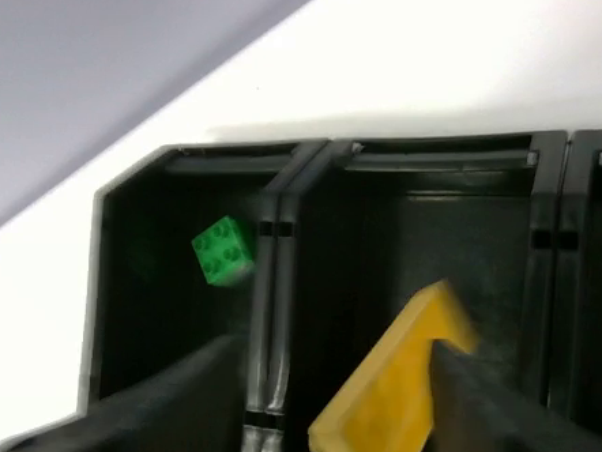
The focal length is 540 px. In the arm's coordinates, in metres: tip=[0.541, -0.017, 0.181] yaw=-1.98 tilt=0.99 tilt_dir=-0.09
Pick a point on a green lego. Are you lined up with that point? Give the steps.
Green lego: at (219, 247)
Going straight down, the gripper lands at: (467, 330)
Error right in the image: about -0.147 m
Error up in the image: about 0.050 m
Image right, in the arm's axes = (cos(yaw), sin(yaw)) = (cos(-1.98), sin(-1.98)) = (-0.398, -0.917)
Image up, in the arm's axes = (-sin(yaw), cos(yaw)) = (0.917, -0.398)
Move = error right * image right + error up * image up = -0.147 * (-0.398, -0.917) + 0.050 * (0.917, -0.398) = (0.104, 0.115) m
Goal = tip + move = (0.541, -0.017) + (0.104, 0.115) = (0.645, 0.098) m
Length of the move = sqrt(0.104^2 + 0.115^2) = 0.155 m
Lined up (within 0.02 m)? 0.155 >= 0.02, so no
